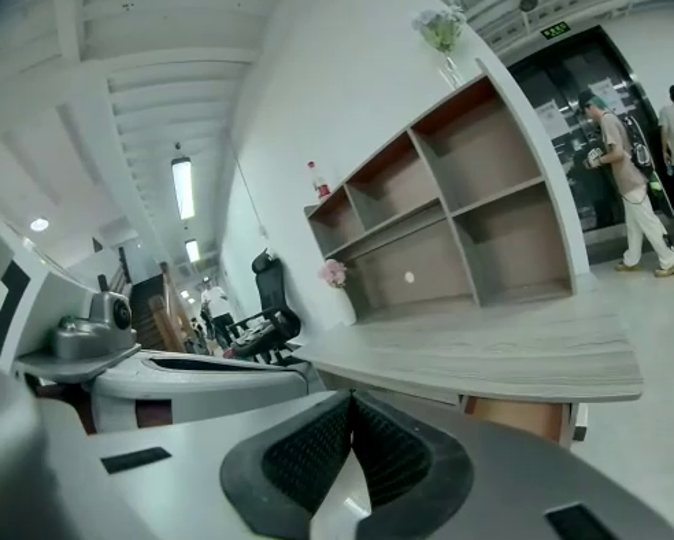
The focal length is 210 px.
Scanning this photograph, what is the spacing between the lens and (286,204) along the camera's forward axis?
4.647ft

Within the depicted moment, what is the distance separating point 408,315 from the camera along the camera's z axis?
27.26 inches

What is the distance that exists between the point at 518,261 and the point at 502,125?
387 millimetres

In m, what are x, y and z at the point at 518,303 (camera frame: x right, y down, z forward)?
(0.452, 0.077, 0.404)

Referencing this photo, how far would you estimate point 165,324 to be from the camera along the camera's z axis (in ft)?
6.539

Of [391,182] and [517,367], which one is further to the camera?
[391,182]

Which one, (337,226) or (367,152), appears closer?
(367,152)

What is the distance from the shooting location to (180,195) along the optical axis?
6.882 ft

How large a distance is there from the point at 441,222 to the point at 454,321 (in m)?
0.335

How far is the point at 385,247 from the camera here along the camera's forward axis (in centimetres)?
86.3

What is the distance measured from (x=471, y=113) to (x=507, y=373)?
0.664 metres

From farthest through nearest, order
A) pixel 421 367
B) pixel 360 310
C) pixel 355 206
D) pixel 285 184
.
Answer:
pixel 285 184 → pixel 360 310 → pixel 355 206 → pixel 421 367

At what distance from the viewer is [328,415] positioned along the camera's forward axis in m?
0.079

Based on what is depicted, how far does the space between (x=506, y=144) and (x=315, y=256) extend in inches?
44.49

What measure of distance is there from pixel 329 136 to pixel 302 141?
0.799 ft

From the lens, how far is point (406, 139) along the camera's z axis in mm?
557

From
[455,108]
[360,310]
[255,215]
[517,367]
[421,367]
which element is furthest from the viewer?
[255,215]

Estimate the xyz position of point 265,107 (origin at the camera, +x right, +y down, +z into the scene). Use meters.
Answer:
(-0.529, -1.173, 1.268)

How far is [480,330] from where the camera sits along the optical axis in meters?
0.387

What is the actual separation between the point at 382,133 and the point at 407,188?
238mm

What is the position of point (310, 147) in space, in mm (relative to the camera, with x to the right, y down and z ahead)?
(-149, -662, 1039)

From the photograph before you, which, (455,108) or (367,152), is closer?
(455,108)

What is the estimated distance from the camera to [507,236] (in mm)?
486
